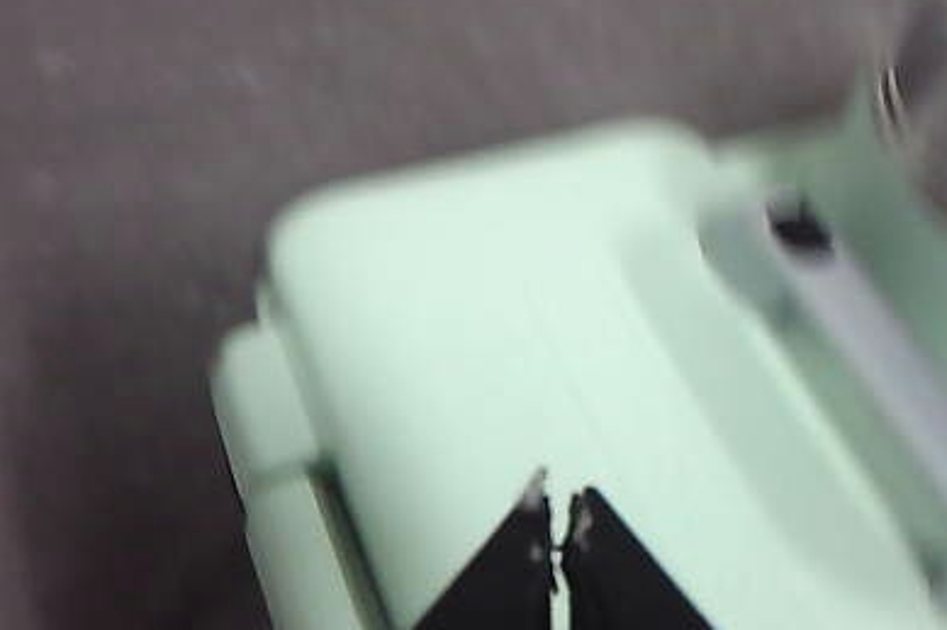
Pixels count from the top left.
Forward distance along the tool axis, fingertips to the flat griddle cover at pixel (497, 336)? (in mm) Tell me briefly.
199mm in the pointing direction.
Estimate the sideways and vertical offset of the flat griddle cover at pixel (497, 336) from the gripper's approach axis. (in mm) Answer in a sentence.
Go 20mm to the left and 67mm down.
